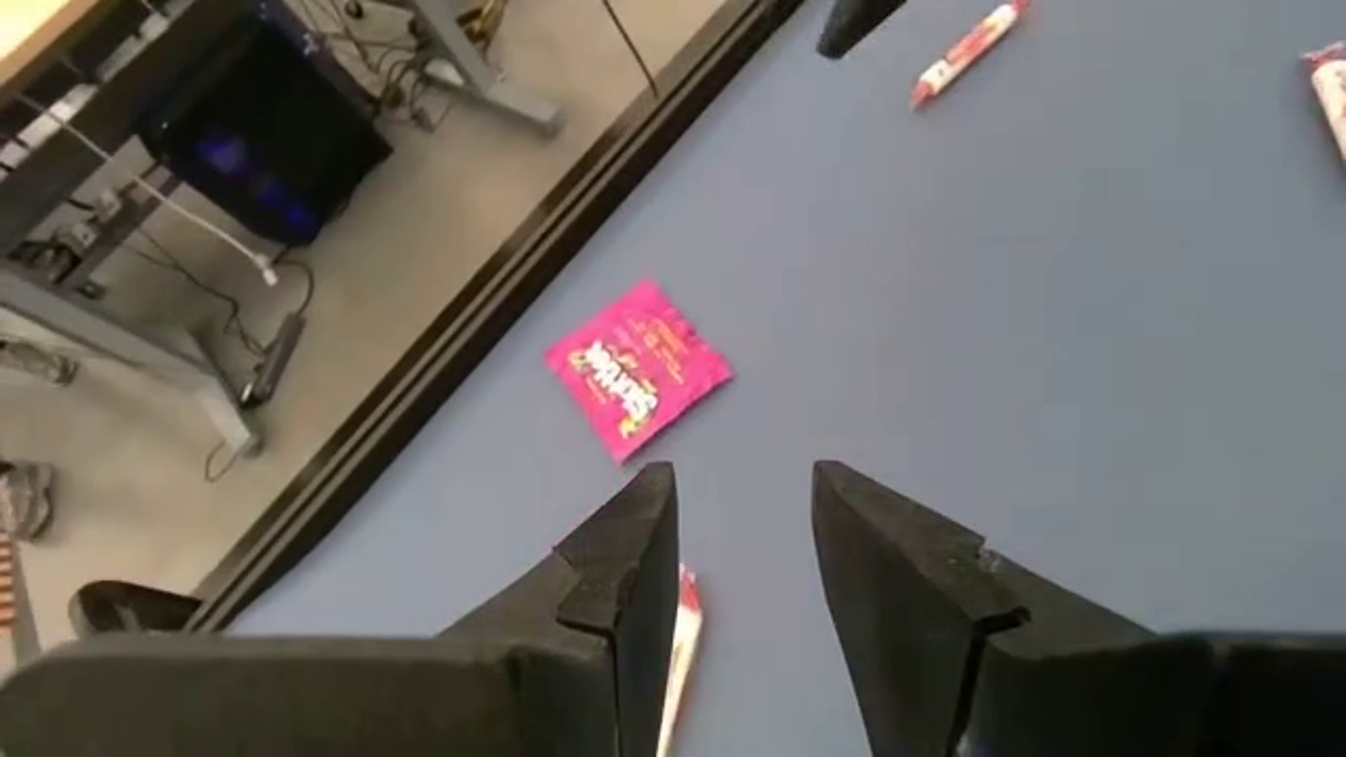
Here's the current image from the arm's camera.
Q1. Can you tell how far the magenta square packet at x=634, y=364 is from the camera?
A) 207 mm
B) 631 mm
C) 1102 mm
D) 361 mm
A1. D) 361 mm

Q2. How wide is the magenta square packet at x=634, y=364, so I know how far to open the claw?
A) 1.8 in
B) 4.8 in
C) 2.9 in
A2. C) 2.9 in

